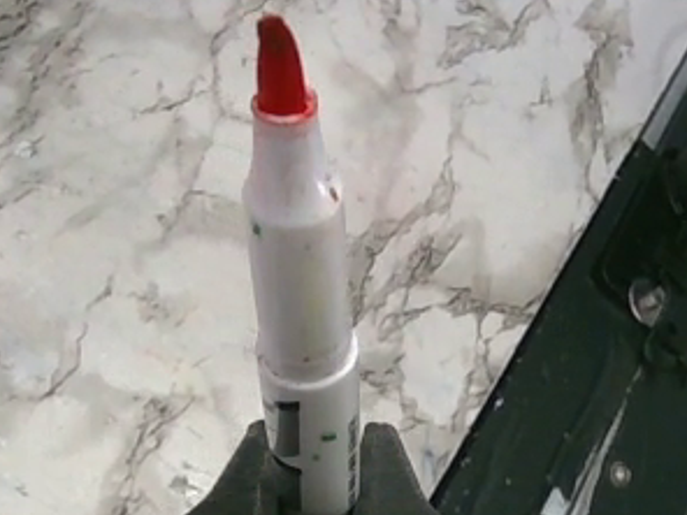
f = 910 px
Tell me the distance between the point at (244, 114) and the point at (233, 142). Answer in cm. Digits only.
Answer: 1.6
ok so the red-tipped pen at (298, 260) and the point at (474, 286), which one is further away from the camera in this shot
Answer: point at (474, 286)
is the point at (214, 96) further away than 91 cm from cam
Reply YES or NO.
Answer: NO
What's the depth of the point at (52, 240) in this frame? Answer in cm. Digits only.
Answer: 34.3
What distance is the point at (244, 114) from the camera at? Answer in cm. Digits only.
Answer: 40.5
